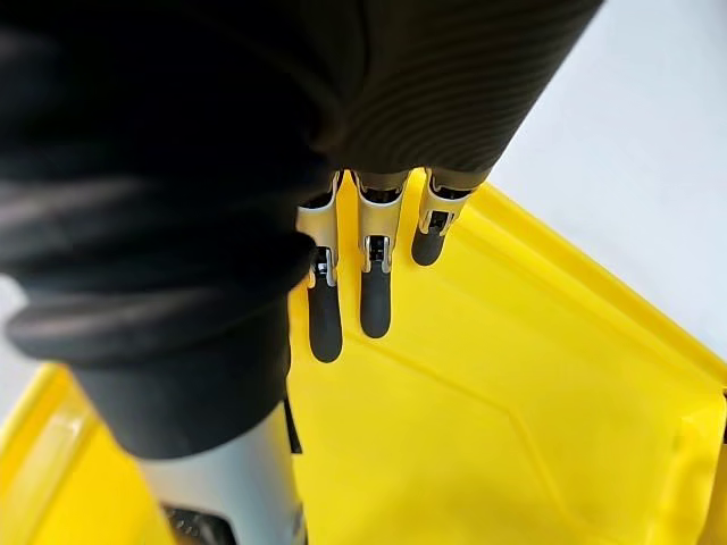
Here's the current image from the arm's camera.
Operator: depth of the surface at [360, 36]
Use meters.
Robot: Somewhere near 0.05 meters.
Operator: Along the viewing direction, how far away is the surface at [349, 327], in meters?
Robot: Somewhere near 0.16 meters.
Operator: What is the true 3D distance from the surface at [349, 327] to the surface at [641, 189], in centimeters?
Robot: 26 centimeters
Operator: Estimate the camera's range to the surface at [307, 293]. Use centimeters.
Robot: It's roughly 15 centimeters from the lens.
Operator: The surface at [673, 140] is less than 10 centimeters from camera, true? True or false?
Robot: false
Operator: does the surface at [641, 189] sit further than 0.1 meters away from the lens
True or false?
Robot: true
